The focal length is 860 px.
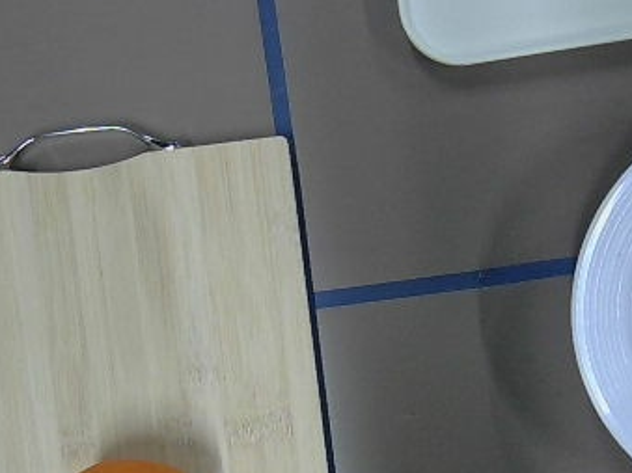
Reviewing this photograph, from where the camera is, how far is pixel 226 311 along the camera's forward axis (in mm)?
491

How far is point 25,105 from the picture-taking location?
50.1 cm

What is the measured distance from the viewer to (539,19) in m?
0.499

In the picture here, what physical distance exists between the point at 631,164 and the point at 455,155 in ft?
0.305

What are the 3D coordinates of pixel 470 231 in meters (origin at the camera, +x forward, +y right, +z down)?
(0.498, 0.088, -0.002)

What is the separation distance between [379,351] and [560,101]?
174 mm

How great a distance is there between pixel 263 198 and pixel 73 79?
129 mm

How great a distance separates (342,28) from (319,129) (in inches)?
2.27

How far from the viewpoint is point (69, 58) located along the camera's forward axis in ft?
1.645

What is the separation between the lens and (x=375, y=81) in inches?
19.71

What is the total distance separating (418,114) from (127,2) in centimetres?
17.7

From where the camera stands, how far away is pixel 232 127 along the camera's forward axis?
0.500 metres

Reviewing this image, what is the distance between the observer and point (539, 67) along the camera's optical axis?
501mm

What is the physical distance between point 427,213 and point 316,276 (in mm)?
73

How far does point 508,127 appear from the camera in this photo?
50.0 centimetres

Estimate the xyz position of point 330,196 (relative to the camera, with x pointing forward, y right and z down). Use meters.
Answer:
(0.499, 0.008, -0.023)

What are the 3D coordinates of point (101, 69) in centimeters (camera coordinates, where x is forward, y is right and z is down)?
(50.1, -12.3, -9.5)

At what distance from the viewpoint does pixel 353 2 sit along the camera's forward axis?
50.2 centimetres
